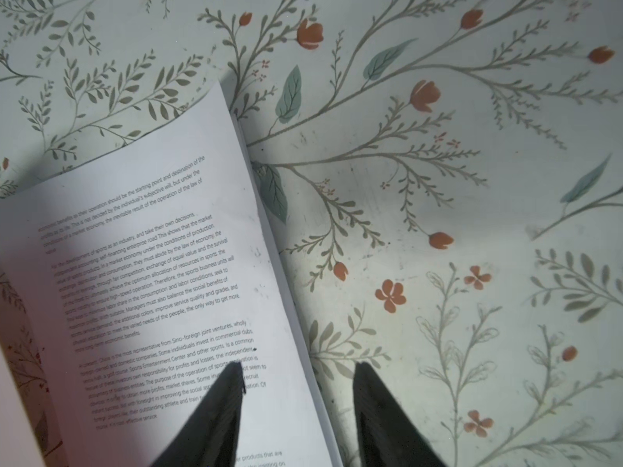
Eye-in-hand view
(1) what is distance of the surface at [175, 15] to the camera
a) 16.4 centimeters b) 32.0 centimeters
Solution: a) 16.4 centimeters
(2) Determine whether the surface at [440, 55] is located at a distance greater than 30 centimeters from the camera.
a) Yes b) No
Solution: b) No
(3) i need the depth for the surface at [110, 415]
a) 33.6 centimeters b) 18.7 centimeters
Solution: b) 18.7 centimeters
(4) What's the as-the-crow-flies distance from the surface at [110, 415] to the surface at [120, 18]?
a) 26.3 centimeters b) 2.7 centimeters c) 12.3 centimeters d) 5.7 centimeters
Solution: a) 26.3 centimeters
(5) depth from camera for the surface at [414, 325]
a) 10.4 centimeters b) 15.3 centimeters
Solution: b) 15.3 centimeters
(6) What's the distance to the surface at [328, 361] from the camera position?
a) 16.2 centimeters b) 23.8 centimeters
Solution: a) 16.2 centimeters
